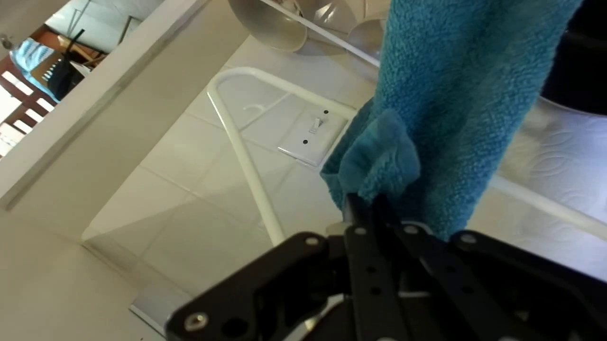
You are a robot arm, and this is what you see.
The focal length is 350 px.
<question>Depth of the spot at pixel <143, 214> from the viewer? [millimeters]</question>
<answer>501 mm.</answer>
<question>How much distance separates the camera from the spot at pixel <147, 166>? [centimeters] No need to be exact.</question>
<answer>54 cm.</answer>
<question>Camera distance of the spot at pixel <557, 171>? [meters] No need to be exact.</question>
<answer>0.28 m.</answer>
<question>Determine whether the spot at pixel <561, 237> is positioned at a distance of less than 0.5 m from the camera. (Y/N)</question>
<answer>Y.</answer>
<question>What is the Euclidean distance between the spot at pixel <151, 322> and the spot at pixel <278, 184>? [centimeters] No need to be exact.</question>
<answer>23 cm.</answer>
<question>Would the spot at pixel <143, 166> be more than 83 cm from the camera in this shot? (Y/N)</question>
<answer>N.</answer>
